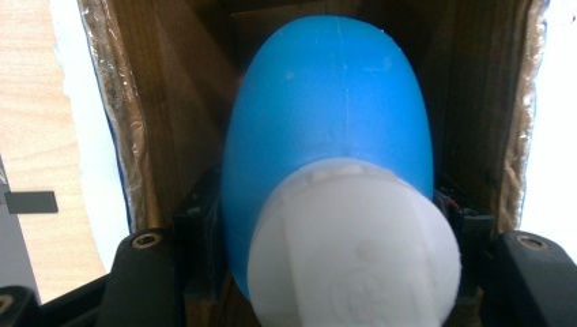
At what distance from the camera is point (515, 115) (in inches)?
2.67

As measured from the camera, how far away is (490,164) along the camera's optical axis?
0.068 metres

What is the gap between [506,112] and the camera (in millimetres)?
70

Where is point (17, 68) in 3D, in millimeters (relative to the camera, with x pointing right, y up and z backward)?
(-223, 78, -241)

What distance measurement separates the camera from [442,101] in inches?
3.38

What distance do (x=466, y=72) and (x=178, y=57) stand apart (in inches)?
3.69

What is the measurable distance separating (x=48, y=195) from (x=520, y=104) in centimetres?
34.3

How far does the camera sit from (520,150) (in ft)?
0.228

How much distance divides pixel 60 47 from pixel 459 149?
28.1 cm

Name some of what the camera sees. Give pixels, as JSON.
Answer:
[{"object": "white cap", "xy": [355, 244]}]

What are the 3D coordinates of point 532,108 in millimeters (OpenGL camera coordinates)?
(56, 13, -68)

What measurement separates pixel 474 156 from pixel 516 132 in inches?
0.44

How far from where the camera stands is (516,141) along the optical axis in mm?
69

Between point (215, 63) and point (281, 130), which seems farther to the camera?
point (215, 63)

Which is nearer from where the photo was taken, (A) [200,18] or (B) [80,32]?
(A) [200,18]

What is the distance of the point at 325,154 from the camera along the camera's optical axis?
65mm

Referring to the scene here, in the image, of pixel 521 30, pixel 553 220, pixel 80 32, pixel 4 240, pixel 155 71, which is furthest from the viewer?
pixel 4 240

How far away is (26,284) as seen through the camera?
293 mm
